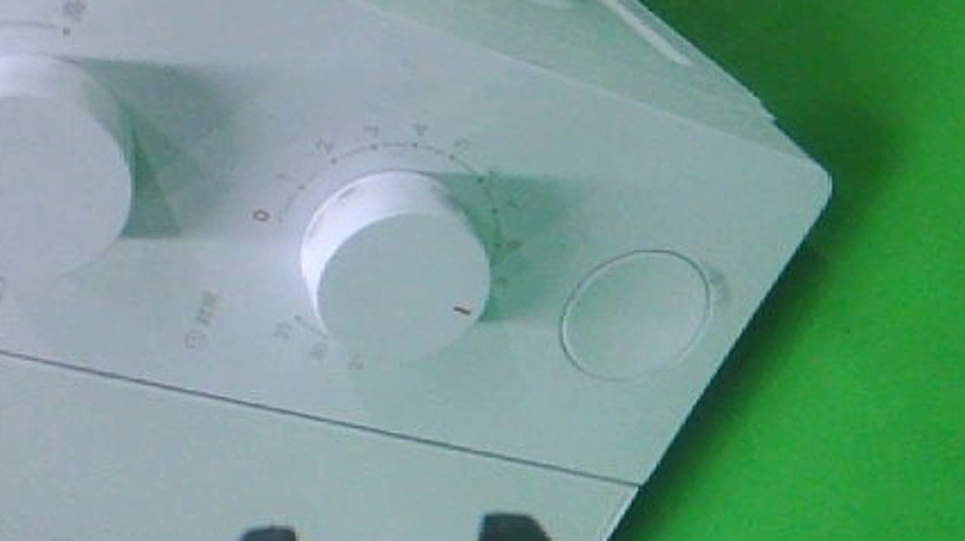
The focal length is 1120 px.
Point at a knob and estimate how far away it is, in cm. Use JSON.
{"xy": [25, 170], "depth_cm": 19.8}
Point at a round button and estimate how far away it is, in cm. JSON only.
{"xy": [636, 312], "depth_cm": 25.4}
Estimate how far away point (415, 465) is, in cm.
26.9
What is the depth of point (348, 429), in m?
0.26
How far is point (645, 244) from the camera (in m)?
0.24
